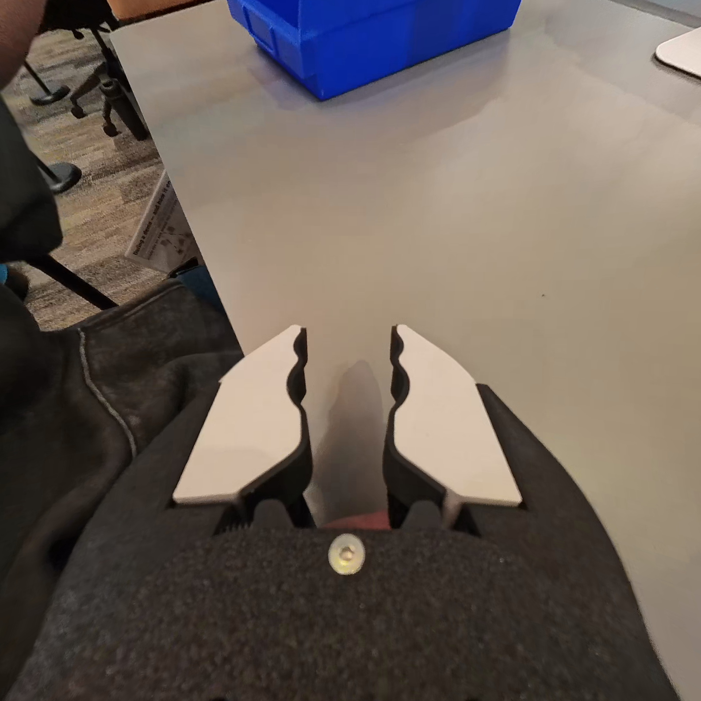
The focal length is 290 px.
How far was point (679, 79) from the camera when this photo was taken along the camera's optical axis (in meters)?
0.285

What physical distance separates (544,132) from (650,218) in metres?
0.121

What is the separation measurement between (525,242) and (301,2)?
0.266 m

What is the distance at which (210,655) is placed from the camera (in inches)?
1.54

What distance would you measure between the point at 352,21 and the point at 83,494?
1.438 feet

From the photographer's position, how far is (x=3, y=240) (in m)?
0.273

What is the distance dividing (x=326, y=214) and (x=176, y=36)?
0.449m

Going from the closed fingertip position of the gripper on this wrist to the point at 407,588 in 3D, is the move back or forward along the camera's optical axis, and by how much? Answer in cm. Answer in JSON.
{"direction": "back", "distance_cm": 9.8}

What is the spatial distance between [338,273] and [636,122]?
30.6cm

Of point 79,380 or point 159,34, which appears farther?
point 159,34

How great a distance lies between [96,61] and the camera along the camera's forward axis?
84.08 inches

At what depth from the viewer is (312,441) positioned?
160 mm

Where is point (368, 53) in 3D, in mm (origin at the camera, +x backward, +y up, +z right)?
(-298, 301, 19)

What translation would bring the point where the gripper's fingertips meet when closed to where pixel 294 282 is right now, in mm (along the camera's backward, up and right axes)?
(-67, 39, -39)

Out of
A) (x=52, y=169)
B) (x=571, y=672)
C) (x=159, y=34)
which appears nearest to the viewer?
(x=571, y=672)

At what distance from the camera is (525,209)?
0.740ft

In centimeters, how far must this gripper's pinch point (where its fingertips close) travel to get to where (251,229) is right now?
15.1

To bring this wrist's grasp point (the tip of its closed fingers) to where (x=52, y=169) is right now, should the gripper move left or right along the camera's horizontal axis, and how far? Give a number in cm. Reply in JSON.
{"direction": "left", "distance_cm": 156.2}

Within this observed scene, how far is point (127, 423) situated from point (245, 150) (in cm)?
26.7

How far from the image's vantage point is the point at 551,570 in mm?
51

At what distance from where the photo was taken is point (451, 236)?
0.219 meters

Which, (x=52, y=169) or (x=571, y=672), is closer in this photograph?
(x=571, y=672)

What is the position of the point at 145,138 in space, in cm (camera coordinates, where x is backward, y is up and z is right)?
(-166.0, 119.8, -115.5)

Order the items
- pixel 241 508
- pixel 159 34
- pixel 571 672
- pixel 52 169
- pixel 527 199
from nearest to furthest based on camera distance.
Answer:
pixel 571 672 → pixel 241 508 → pixel 527 199 → pixel 159 34 → pixel 52 169

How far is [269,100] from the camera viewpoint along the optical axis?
32.5cm

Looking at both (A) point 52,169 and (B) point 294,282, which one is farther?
(A) point 52,169

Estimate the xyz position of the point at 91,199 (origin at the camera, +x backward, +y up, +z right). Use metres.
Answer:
(-1.466, 0.754, -1.291)
